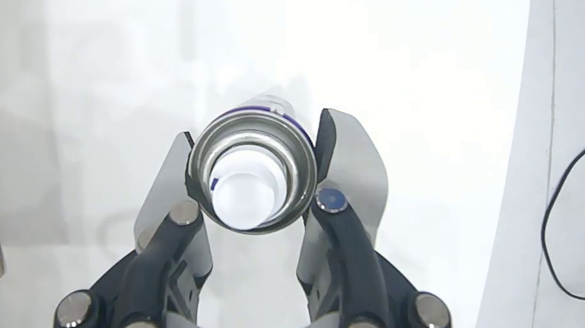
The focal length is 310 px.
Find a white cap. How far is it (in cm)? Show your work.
Position in the image: (248, 183)
Endpoints: (231, 149), (263, 223)
Size in the image = √((263 - 231)² + (223 - 149)²) = 81 px
Physical size ≈ 2.2 cm
Depth = focal length · physical size / size in the image = 310 · 2.2 / 81 = 8.4 cm
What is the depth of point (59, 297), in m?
0.249
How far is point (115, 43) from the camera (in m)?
0.210
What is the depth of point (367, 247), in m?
0.077
